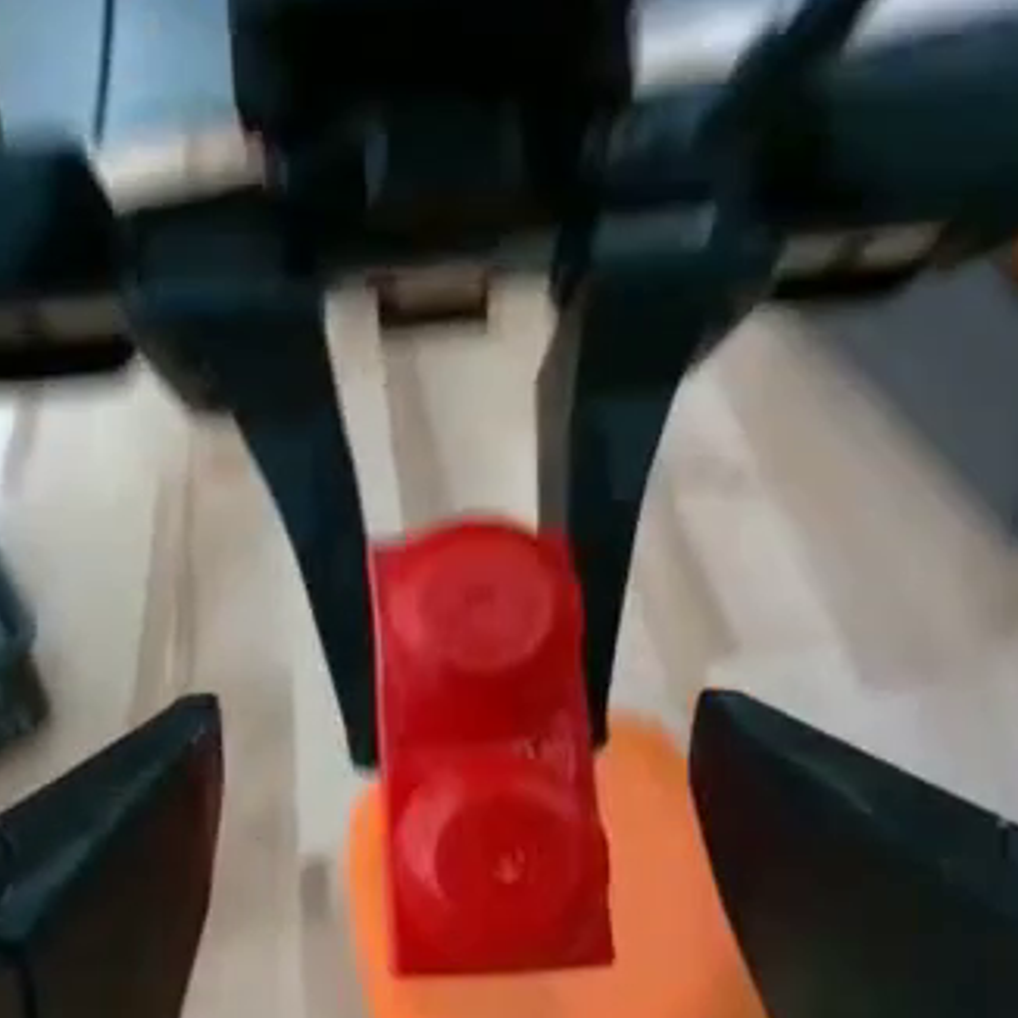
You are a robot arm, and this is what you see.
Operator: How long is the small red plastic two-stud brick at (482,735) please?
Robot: 57 millimetres
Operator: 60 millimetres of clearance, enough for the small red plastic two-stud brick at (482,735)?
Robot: Yep
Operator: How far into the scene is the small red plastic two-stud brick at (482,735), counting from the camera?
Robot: 131 millimetres
